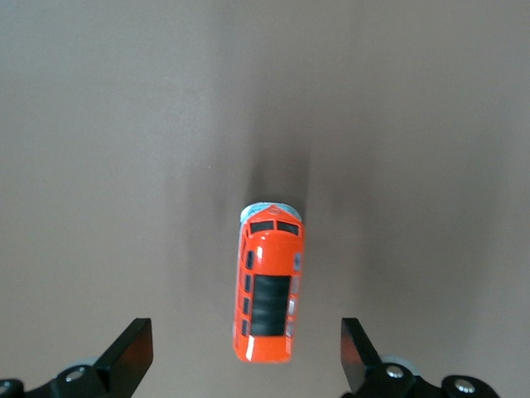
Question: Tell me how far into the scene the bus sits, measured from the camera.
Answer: About 232 millimeters.

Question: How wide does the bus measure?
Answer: About 47 millimeters.

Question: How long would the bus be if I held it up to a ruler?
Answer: About 123 millimeters.

